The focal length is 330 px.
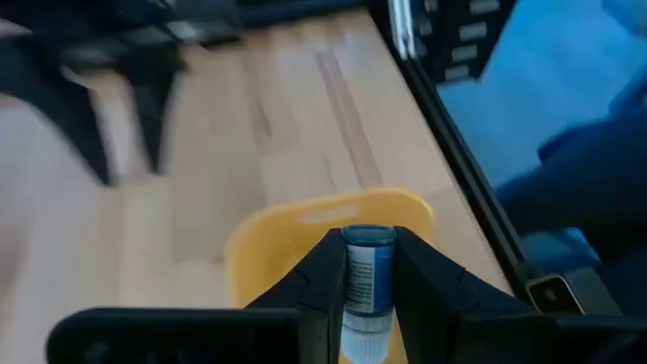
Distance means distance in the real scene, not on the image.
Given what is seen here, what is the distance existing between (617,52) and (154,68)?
2.025 m

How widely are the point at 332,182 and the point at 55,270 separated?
0.273 meters

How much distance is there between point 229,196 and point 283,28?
260mm

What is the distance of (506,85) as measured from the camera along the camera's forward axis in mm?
1424

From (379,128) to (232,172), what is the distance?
0.167 meters

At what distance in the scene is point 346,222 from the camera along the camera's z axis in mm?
265

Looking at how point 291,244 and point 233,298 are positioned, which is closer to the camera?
point 233,298

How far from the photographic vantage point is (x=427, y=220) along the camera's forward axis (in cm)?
23.9

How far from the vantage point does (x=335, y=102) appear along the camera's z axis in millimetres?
385

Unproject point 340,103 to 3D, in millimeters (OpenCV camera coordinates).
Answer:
(16, -96, 384)

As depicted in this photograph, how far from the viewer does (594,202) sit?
57.8 centimetres

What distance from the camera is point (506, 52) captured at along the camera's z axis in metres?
1.536

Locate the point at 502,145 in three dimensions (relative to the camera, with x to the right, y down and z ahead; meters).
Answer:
(0.685, -0.156, 1.261)

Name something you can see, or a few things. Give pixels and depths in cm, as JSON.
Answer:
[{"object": "yellow bin", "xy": [304, 228], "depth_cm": 26.1}, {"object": "blue-labelled bottle", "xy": [369, 288], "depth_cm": 8.8}]

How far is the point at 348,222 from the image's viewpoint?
0.870ft

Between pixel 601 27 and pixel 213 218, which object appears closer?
pixel 213 218

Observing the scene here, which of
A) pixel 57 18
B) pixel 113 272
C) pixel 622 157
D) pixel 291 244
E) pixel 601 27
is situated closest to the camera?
pixel 57 18

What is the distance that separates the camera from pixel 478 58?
0.582 metres
